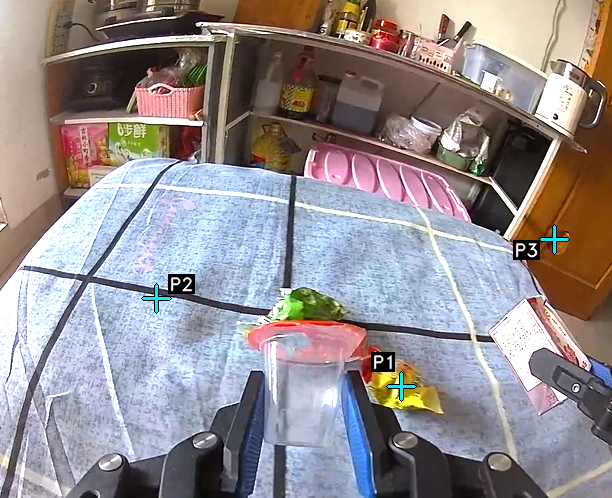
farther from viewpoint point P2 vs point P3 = point P3
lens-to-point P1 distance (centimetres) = 16
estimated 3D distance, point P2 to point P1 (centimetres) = 18
